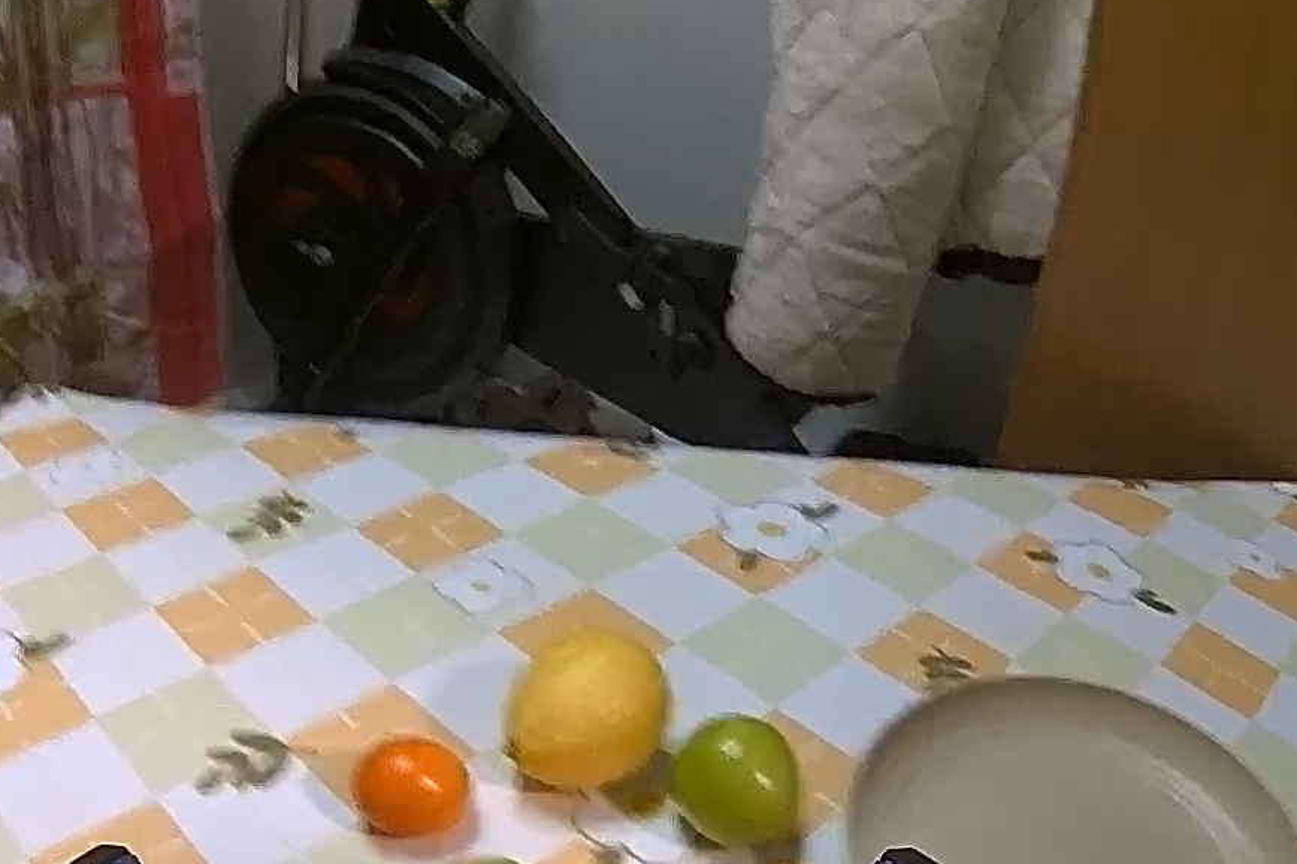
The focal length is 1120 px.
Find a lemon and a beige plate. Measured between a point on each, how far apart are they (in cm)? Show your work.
Lemon: pixel (589, 701), depth ≈ 38.6 cm
Beige plate: pixel (1063, 795), depth ≈ 39.9 cm
Offset across the image ≈ 19.6 cm
Depth offset = 39.9 - 38.6 = 1.3 cm
Distance = sqrt(offset across the image^2 + depth offset^2) = sqrt(19.6^2 + 1.3^2) = 19.6 cm
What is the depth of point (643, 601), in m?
0.509
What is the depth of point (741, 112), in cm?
133.0
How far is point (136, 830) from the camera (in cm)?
39.1
